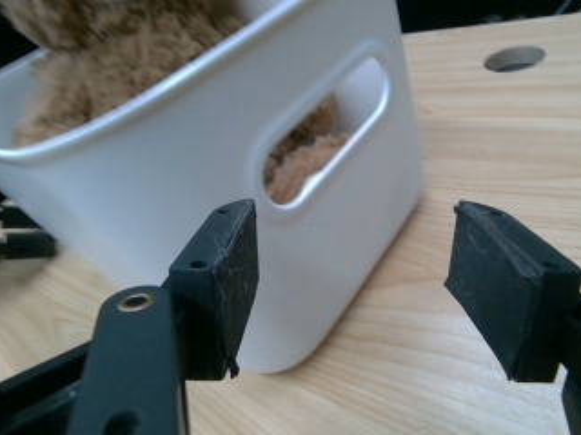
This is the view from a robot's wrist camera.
> As seen in the photo, which lies farther from the camera: the bin at [164, 154] or point [423, 80]? Use a full sentence.
Of the bin at [164, 154] and point [423, 80], the one farther from the camera is point [423, 80].
> what depth is point [549, 341] at
Use a full sentence.
The distance between the lens and point [549, 341] is 7.1 centimetres.
> Let me know whether point [144, 260] is farther from the camera than 9 centimetres. Answer yes or no.
yes
> If I'm looking through this camera, how far away is point [262, 299]? Use a full sentence.
From where the picture was taken, point [262, 299] is about 15.8 centimetres away.
> How far is point [175, 408] from me, looking through this camera? Use a full sentence.
By my estimate, point [175, 408] is 4.9 centimetres from the camera.
> What is the depth value of point [158, 231]? Use a full sentence.
Point [158, 231] lies at roughly 12.8 centimetres from the camera.
> How far is the bin at [164, 154] to point [549, 341]? Use a full sentence.
Point [549, 341] lies at a distance from the bin at [164, 154] of about 11.1 centimetres.
